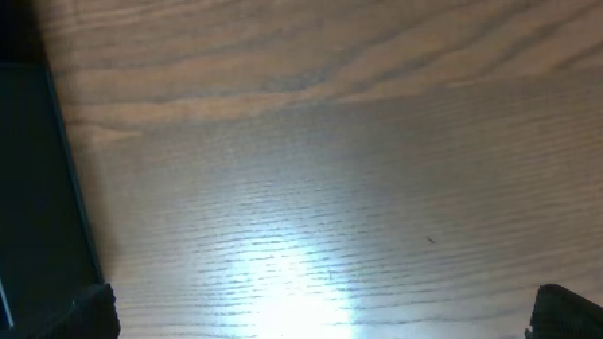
* **the surface at (202, 3) depth (from camera):** 11.5 inches
* **viewer distance to the surface at (121, 158):** 12.9 inches
* **measured depth of the surface at (556, 94):** 10.5 inches
* **the surface at (400, 322) camera range:** 12.4 inches
